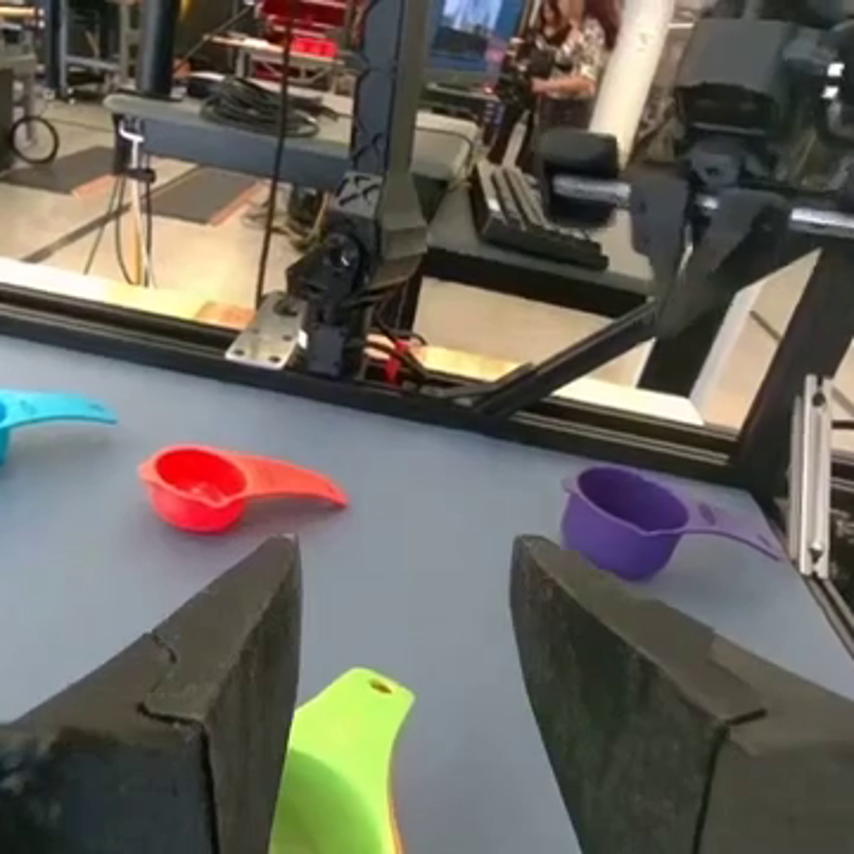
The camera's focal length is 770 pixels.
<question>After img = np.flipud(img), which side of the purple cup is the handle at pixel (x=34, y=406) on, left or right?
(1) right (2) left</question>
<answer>(2)</answer>
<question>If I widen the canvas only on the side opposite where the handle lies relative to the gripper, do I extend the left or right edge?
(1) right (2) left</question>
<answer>(1)</answer>
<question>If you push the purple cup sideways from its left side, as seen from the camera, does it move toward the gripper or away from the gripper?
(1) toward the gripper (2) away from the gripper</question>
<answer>(2)</answer>
